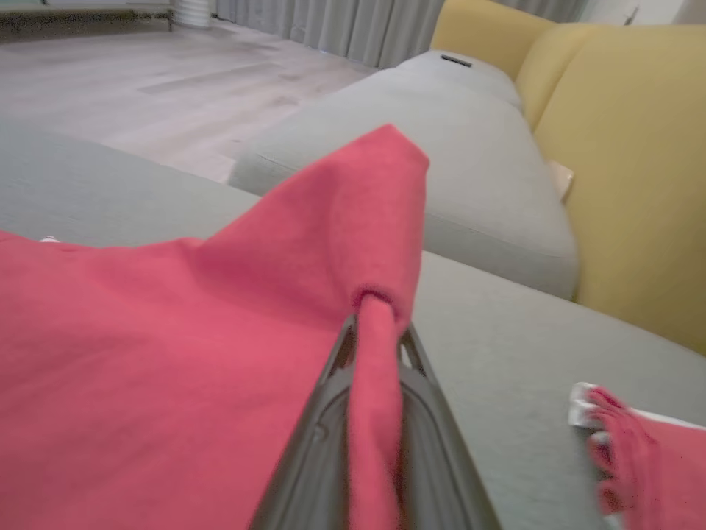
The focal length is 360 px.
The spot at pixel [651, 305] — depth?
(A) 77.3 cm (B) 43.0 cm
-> B
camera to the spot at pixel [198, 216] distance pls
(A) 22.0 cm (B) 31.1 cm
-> B
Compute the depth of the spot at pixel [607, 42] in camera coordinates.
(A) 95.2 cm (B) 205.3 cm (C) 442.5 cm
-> A
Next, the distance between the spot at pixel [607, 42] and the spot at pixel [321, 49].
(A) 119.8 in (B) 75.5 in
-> A
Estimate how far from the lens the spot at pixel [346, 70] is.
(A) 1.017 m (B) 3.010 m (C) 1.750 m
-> B
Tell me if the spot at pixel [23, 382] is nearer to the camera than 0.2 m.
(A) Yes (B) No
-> A
